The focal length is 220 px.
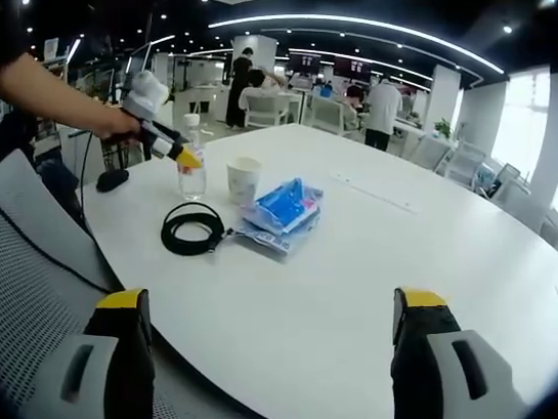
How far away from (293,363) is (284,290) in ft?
0.352

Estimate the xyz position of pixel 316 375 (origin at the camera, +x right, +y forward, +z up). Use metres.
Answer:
(0.044, 0.186, -0.185)

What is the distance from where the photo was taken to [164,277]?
0.870 ft

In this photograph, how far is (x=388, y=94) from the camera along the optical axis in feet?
6.911

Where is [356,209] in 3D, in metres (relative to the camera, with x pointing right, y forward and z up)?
(0.185, 0.494, -0.001)

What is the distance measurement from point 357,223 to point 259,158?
1.252ft

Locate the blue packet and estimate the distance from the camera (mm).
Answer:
(286,211), 384 mm

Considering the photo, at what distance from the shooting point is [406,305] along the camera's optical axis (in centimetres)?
8.1

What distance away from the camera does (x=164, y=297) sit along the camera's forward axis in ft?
0.781

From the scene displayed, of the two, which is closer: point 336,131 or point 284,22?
point 336,131

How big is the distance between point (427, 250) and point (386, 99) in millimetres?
2449

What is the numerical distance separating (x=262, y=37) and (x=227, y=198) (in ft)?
19.610

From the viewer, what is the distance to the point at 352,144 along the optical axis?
3.346 feet

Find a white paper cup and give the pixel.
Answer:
(243,179)

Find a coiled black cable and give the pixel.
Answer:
[191, 228]

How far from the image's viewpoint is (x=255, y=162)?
43.8cm

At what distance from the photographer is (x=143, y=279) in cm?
25.2

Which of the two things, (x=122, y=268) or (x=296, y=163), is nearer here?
(x=122, y=268)

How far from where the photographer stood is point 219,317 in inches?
9.25

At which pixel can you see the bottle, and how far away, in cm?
[190,173], 38.0 cm

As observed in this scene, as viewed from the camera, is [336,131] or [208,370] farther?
[336,131]
